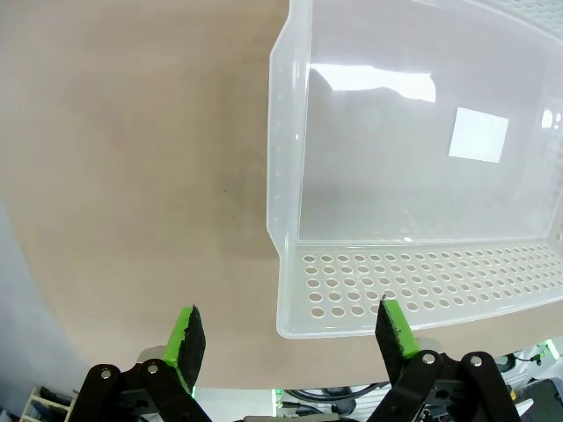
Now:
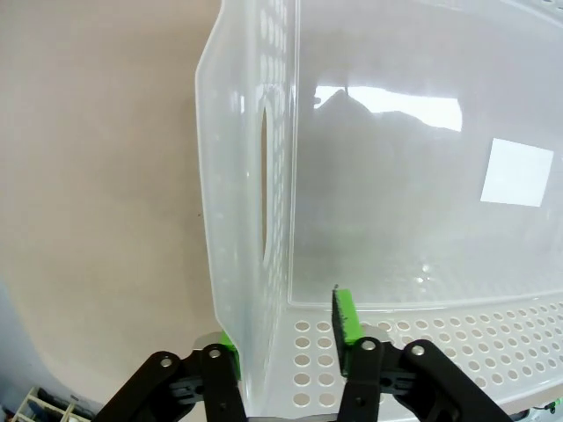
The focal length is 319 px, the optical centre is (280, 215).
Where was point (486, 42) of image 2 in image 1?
[454, 33]
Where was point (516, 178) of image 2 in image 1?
[478, 138]
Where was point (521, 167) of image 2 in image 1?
[481, 130]
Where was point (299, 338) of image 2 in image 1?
[308, 267]
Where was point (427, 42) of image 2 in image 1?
[407, 34]
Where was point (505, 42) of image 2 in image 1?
[470, 33]
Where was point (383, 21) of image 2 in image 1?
[373, 17]
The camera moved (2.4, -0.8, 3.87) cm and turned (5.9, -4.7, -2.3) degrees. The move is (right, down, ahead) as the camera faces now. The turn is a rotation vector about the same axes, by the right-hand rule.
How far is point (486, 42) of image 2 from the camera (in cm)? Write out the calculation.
Match in image 1: (454, 33)
Lens distortion: too large to triangulate
Estimated depth ≈ 11.3 cm
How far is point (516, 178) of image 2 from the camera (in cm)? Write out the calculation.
Match in image 1: (478, 138)
Lens distortion: too large to triangulate
Estimated depth ≈ 13.9 cm
